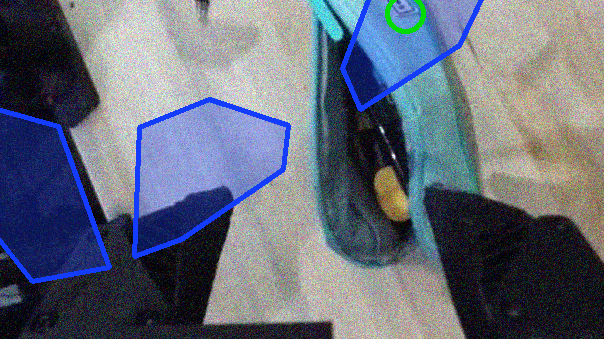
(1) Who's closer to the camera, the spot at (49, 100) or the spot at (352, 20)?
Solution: the spot at (352, 20)
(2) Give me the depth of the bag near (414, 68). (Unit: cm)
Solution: approximately 25.3 centimetres
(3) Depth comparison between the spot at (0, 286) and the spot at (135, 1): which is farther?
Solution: the spot at (135, 1)
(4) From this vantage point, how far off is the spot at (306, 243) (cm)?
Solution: approximately 39.0 centimetres
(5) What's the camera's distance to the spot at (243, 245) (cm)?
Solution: approximately 42.7 centimetres
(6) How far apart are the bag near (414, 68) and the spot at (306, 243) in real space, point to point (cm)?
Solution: approximately 20.0 centimetres
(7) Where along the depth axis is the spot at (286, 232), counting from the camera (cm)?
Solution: approximately 40.0 centimetres
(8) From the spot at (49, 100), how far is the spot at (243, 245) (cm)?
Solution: approximately 31.3 centimetres
